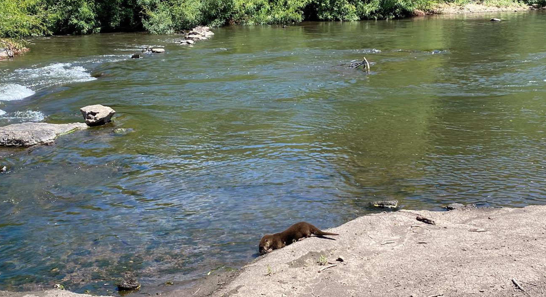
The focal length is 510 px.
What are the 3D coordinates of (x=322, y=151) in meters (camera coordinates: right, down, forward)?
(1.03, 0.06, 10.59)

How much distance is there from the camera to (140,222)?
7.77m

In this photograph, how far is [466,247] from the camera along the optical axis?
223 inches

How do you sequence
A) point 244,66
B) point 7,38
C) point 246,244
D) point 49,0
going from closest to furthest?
point 246,244, point 244,66, point 7,38, point 49,0

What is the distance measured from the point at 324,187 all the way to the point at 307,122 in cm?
424

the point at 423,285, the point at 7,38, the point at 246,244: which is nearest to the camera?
the point at 423,285

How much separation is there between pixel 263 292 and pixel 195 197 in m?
3.69

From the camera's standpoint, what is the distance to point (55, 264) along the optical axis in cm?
672

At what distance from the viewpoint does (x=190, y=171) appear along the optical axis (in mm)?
9809

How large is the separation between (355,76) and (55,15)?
21581mm

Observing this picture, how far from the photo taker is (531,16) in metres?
35.1

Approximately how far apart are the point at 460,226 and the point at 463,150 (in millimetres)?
3949

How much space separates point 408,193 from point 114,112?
8.59 metres

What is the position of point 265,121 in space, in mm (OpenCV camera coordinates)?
(-177, -683, 12974)

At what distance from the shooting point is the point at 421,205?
769cm

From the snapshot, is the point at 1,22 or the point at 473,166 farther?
the point at 1,22

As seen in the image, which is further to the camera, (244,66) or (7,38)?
(7,38)

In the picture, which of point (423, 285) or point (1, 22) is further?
point (1, 22)

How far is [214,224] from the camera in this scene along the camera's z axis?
758cm

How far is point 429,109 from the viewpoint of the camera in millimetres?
13181

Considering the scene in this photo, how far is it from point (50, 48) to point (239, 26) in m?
13.7

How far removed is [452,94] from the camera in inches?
573

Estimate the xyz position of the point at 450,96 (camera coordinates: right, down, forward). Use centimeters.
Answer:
(513, -151, 1435)
